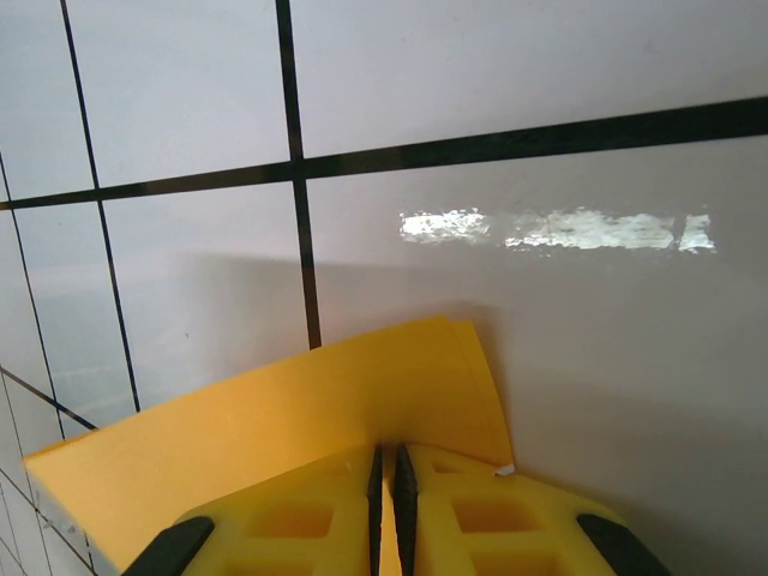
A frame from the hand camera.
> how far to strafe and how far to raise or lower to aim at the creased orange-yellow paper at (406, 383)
right by 0.1 inches; up by 0.8 inches
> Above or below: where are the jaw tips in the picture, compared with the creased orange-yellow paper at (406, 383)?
below
